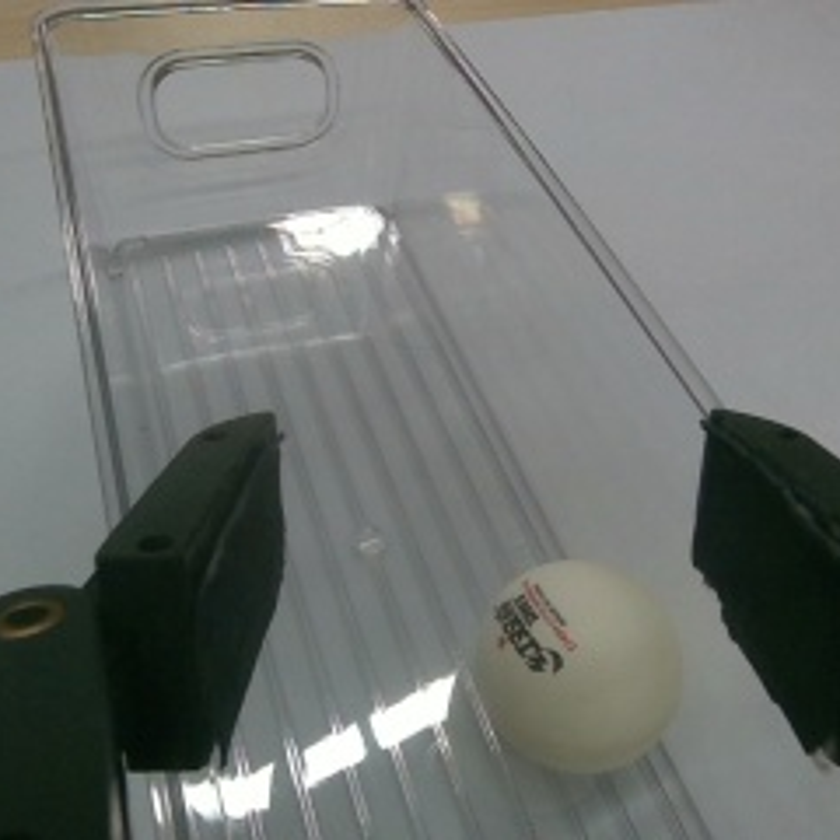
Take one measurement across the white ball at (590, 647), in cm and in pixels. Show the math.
Actual span ≈ 3.9 cm
Edge pixels: (536, 756), (625, 578)
Span in pixels = √((625 - 536)² + (756 - 578)²) = 199 px
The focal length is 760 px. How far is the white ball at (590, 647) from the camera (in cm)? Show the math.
Distance from the camera = focal length · actual span / span in pixels = 760 · 3.9 / 199 = 14.9 cm
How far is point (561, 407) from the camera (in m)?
0.223
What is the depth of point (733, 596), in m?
0.093
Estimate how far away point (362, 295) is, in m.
0.240
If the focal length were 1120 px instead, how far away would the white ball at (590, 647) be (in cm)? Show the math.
Distance from the camera = focal length · actual span / span in pixels = 1120 · 3.9 / 199 = 21.9 cm
